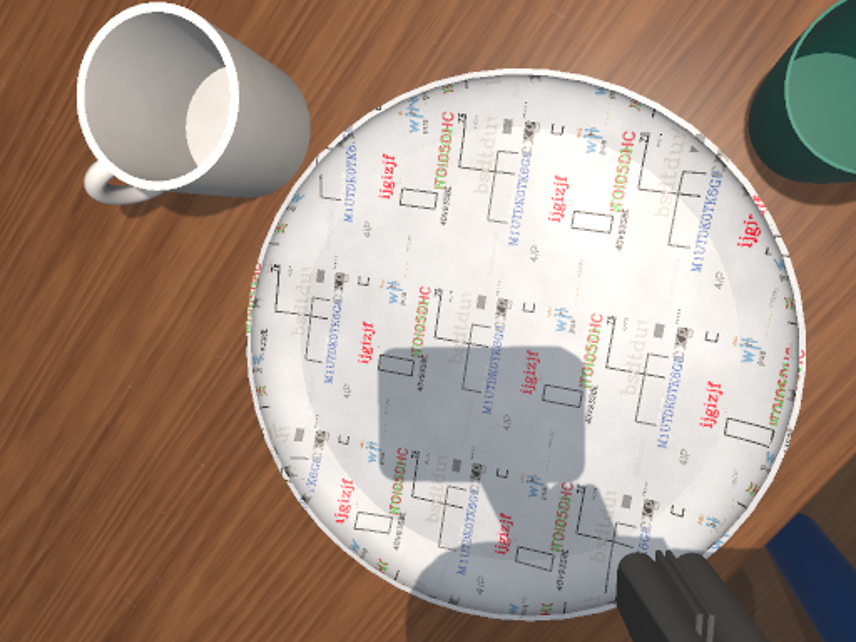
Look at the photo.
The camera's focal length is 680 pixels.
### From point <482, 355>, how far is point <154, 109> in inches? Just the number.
8.3

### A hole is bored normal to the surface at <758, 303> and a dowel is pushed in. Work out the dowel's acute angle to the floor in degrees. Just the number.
67

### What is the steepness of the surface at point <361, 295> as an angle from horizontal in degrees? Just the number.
0

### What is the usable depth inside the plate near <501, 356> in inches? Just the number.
0.6

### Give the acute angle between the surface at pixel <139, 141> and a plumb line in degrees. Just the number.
1

